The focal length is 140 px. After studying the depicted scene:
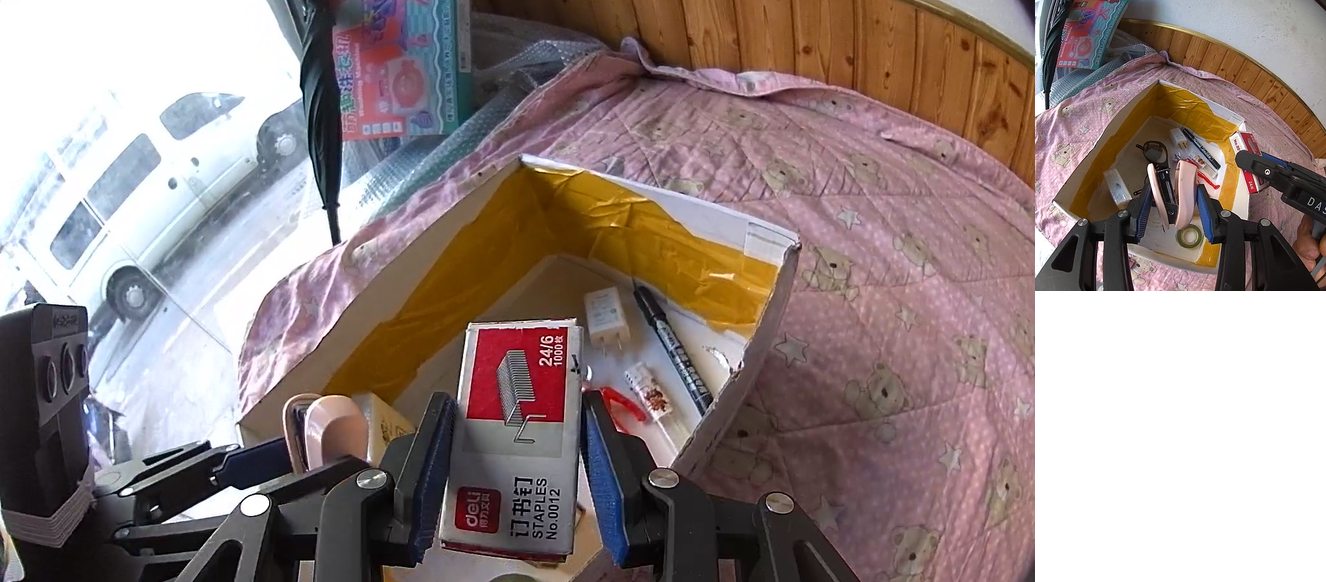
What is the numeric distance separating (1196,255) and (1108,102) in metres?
0.436

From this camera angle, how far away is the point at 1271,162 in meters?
0.107

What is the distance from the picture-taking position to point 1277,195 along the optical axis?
0.348 meters

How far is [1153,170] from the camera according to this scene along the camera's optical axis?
0.112m

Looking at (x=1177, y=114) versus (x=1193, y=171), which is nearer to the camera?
(x=1193, y=171)

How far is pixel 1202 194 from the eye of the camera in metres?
0.102

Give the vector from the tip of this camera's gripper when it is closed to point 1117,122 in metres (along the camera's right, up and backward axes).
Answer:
(-0.093, 0.078, -0.070)

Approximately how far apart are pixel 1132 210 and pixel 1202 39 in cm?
71.6

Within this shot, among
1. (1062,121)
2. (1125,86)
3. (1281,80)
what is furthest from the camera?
(1281,80)

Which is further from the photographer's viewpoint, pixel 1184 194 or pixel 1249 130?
pixel 1249 130

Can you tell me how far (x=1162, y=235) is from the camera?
0.681 feet

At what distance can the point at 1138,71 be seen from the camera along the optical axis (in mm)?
509

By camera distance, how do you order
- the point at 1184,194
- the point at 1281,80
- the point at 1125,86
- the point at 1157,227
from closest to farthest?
1. the point at 1184,194
2. the point at 1157,227
3. the point at 1125,86
4. the point at 1281,80

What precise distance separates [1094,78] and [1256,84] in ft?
2.401

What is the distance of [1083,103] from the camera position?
0.996ft

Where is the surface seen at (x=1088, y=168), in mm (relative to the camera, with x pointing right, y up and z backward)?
(-126, -30, -155)

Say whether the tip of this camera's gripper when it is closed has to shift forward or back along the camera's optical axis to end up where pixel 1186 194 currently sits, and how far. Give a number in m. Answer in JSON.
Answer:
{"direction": "back", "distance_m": 0.023}

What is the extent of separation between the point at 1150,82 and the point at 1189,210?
1.556 feet

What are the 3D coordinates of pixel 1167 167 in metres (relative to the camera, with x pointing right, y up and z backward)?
(-0.025, -0.044, -0.277)

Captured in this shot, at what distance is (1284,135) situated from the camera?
0.628 meters

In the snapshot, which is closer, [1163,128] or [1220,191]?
[1220,191]

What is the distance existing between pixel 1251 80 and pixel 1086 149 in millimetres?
728

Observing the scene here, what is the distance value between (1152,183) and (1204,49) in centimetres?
68.1

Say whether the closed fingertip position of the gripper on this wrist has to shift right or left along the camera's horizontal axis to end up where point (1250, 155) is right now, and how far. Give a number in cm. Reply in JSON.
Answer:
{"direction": "right", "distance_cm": 7.6}

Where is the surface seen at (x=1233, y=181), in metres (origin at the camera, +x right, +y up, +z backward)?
(0.102, -0.068, -0.244)

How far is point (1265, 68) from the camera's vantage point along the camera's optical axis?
19.47 inches

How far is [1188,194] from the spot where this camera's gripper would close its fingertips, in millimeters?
27
